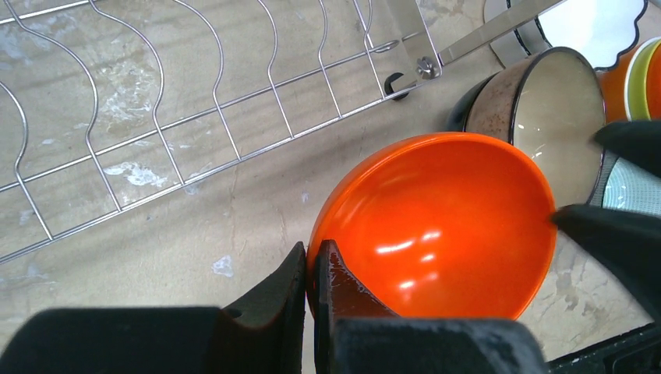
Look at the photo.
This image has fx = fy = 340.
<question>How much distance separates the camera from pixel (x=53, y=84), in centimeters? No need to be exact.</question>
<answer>23 cm</answer>
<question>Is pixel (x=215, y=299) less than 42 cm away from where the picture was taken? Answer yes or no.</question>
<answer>yes</answer>
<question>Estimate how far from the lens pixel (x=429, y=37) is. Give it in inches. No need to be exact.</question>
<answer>9 in</answer>
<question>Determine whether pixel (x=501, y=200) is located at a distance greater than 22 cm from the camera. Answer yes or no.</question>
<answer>no</answer>
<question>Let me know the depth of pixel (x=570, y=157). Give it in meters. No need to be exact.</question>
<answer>0.28 m</answer>
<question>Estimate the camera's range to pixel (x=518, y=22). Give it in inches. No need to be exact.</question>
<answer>7 in</answer>
